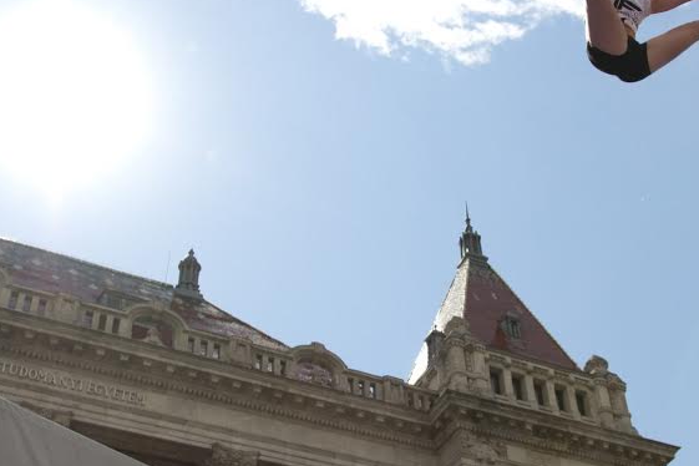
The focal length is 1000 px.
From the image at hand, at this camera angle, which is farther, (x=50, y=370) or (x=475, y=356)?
(x=475, y=356)

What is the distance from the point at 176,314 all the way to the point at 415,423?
22.4ft

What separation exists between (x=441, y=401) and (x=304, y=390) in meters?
3.71

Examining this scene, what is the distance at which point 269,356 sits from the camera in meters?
26.6

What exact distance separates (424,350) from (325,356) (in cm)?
828

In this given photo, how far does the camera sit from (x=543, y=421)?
2676 centimetres

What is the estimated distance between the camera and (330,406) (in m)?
25.5

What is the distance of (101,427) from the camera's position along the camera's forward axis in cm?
2298

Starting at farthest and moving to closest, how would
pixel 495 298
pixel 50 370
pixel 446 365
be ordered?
1. pixel 495 298
2. pixel 446 365
3. pixel 50 370

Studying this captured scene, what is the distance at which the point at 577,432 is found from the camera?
27.1 meters

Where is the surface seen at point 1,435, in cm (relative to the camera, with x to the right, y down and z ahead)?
(-391, 229, 1160)

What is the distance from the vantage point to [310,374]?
2694 cm

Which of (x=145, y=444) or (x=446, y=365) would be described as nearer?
(x=145, y=444)

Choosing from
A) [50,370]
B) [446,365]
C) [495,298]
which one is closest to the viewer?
[50,370]

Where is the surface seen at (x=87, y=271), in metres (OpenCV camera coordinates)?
(-8.42, 1.24, 33.07)

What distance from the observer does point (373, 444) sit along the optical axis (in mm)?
25909

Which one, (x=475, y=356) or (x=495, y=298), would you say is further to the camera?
(x=495, y=298)

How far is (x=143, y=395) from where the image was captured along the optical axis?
78.6ft

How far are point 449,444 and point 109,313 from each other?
9.31m

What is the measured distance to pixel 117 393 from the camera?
2374 cm

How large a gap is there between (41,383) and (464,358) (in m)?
11.3

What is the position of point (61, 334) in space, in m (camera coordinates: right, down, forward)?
(-6.54, 2.32, 23.39)

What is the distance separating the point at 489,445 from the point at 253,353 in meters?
6.56
